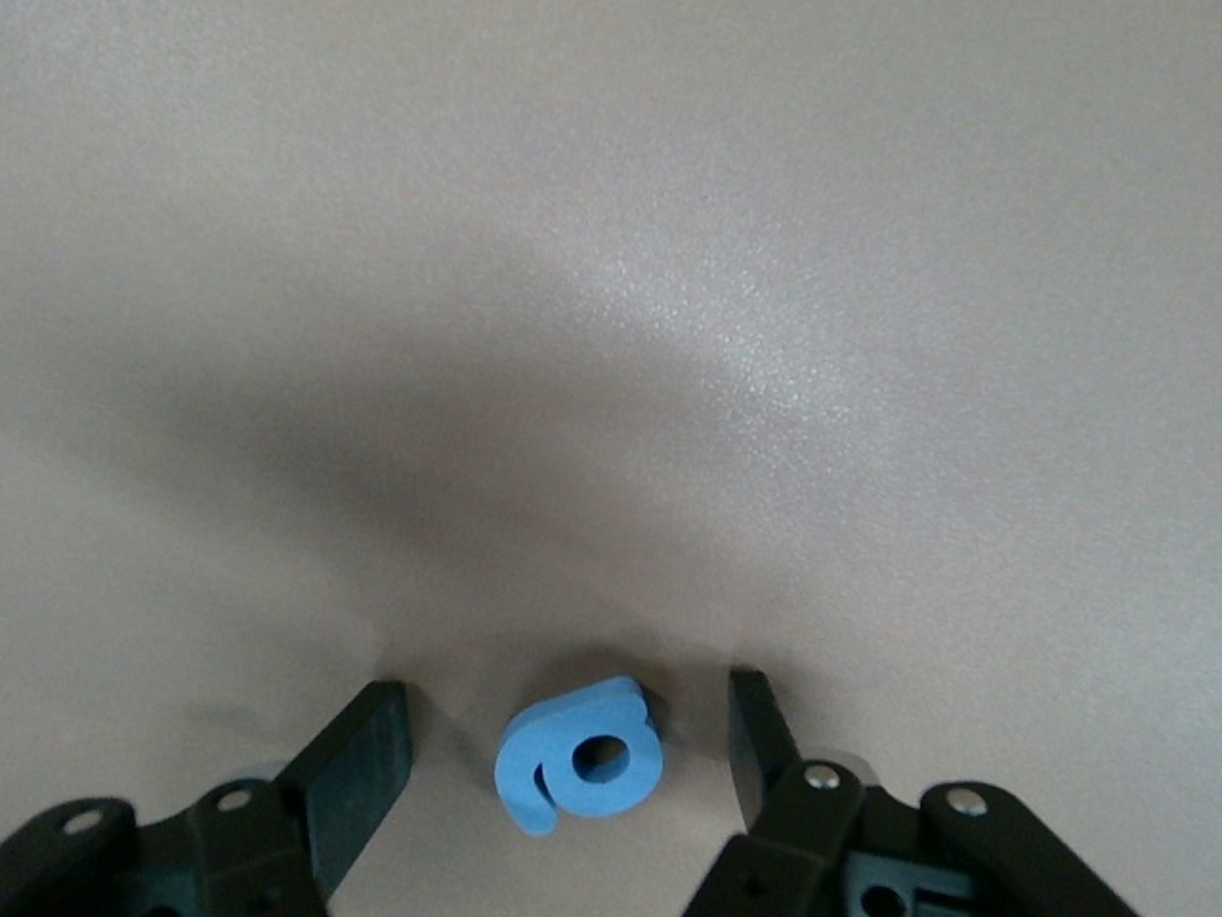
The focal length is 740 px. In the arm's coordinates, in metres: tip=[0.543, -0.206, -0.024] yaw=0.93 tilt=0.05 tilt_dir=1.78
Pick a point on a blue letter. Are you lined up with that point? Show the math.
Blue letter: pixel (579, 759)
Where the gripper would land: (566, 730)
Error right in the image ≈ 0.003 m
Error up in the image ≈ 0.003 m
Image right, in the arm's axes = (cos(yaw), sin(yaw)) = (cos(0.93), sin(0.93)) = (0.598, 0.802)
Image up, in the arm's axes = (-sin(yaw), cos(yaw)) = (-0.802, 0.598)
Move = error right × image right + error up × image up = 0.003 × (0.598, 0.802) + 0.003 × (-0.802, 0.598) = (-0.001, 0.004) m
Target = tip + move = (0.543, -0.206) + (-0.001, 0.004) = (0.542, -0.202) m
Distance to move = √((-0.001)² + 0.004²) = 0.004 m
Lined up (within 0.02 m)? 0.004 < 0.02, so yes
